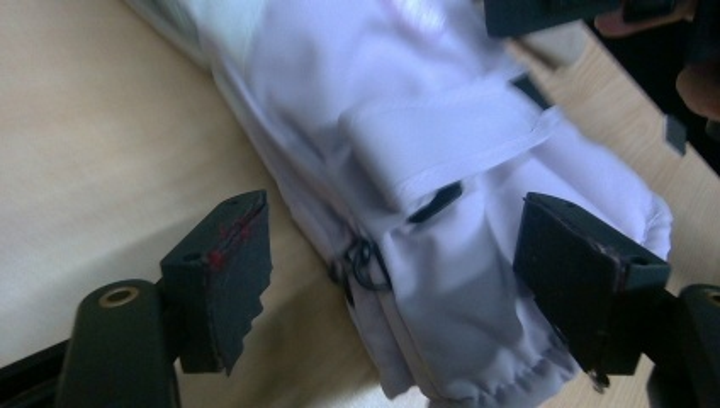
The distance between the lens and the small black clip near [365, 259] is ninety-four millimetres.
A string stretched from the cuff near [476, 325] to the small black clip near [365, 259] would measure thirty-one millimetres.
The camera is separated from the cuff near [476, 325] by eighty-eight millimetres.
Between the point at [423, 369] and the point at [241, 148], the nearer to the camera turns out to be the point at [423, 369].
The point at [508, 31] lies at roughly one hundred fourteen millimetres from the camera.
